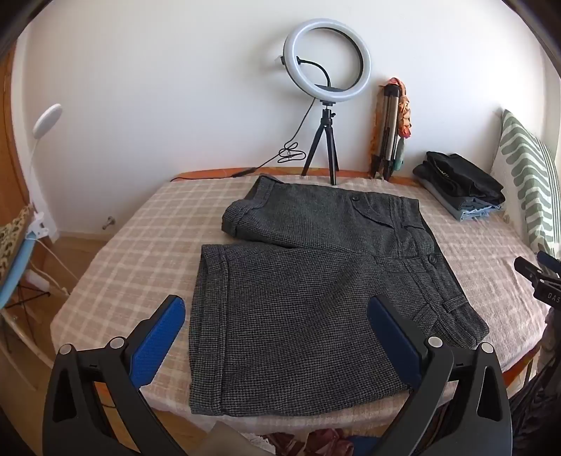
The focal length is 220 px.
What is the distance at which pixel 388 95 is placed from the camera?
0.478 m

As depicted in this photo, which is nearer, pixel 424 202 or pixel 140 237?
pixel 140 237

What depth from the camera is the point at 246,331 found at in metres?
0.212

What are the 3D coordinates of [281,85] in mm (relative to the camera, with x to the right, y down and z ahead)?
(4, -408, 524)

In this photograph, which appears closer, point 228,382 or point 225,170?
point 228,382

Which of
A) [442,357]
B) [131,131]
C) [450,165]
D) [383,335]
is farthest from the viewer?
[131,131]

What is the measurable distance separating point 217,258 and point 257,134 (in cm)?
45.9

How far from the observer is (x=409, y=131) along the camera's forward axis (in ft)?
1.676

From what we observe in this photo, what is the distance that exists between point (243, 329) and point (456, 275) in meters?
0.359

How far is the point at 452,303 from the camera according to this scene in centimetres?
21.9

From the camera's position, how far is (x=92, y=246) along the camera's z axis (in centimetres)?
83.3

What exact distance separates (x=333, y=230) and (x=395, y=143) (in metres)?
0.403

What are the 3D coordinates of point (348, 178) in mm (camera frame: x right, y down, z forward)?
(189, -137, 574)

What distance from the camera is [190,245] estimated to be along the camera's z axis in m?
0.359

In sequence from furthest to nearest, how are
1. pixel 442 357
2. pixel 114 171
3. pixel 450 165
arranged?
pixel 114 171 > pixel 450 165 > pixel 442 357

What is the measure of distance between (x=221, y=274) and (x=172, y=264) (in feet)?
0.349

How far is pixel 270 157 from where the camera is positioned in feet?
2.153

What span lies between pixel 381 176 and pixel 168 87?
2.338 ft

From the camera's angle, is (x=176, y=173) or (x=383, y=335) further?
(x=176, y=173)

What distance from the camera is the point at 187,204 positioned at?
48.2 centimetres

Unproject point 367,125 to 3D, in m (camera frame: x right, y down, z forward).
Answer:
(0.264, -0.315, 0.572)

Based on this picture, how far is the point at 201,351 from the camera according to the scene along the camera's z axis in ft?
0.619

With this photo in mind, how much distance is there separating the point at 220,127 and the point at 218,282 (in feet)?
1.697
